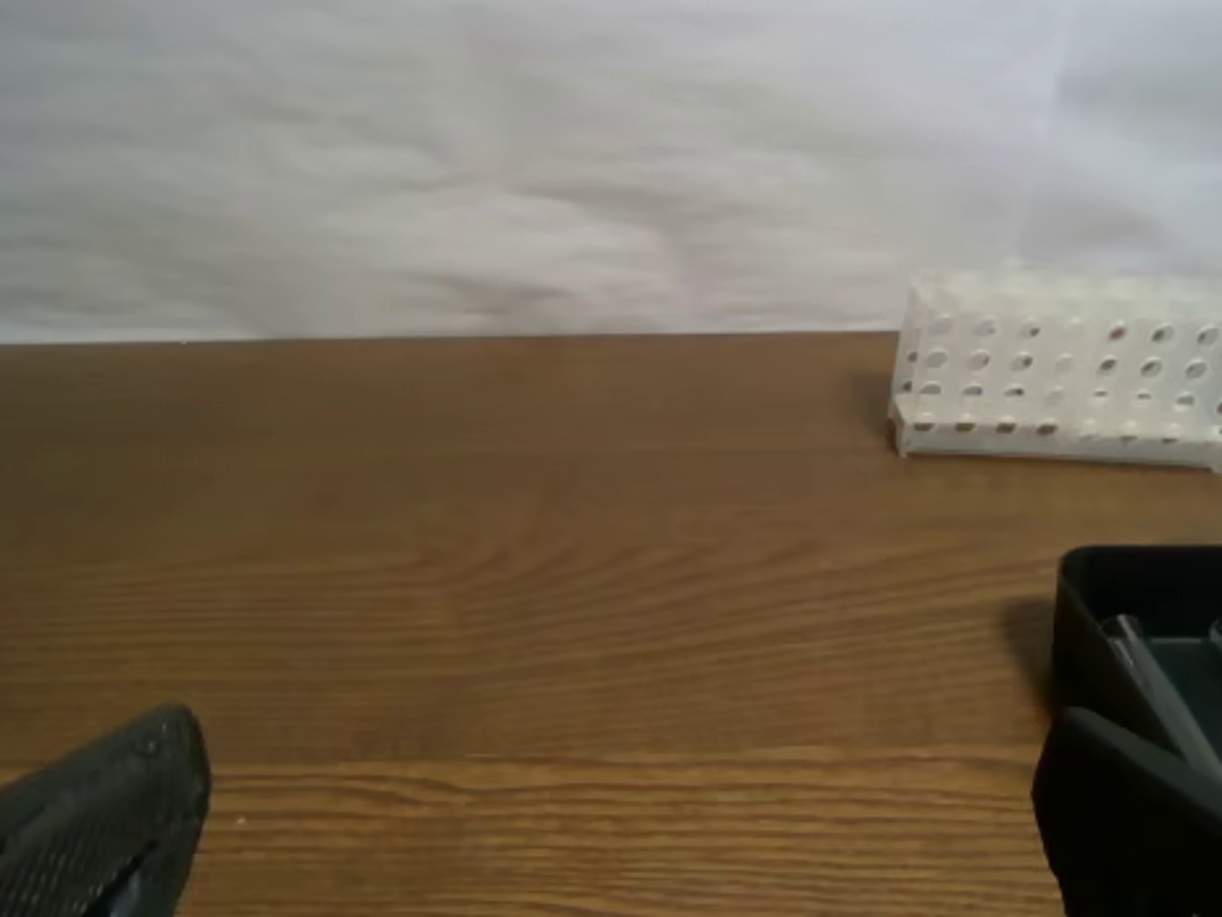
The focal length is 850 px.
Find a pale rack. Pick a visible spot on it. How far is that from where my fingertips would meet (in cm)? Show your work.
Where the fingertips would meet: at (618, 761), depth: about 9.7 cm
Pale rack: at (1057, 366), depth: about 45.2 cm
Ahead = object depth - fingertip depth = 45.2 - 9.7 = 35.5 cm
Right of the fingertips: about 23.5 cm
Down from the fingertips: about -7.9 cm
Straight-line distance = sqrt(ahead^2 + right^2 + down^2) = sqrt(35.5^2 + 23.5^2 + (-7.9)^2) = 43.3 cm
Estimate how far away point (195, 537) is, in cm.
42.1
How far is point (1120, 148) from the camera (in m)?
0.571
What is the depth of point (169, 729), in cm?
9.1
